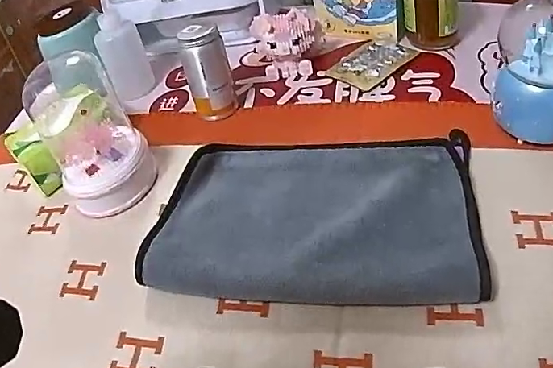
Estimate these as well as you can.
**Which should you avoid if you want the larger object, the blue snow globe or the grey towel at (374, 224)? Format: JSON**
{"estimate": "the blue snow globe"}

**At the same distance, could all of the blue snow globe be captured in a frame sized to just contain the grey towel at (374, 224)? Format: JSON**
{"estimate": "yes"}

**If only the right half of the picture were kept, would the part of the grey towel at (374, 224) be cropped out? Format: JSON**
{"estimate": "no"}

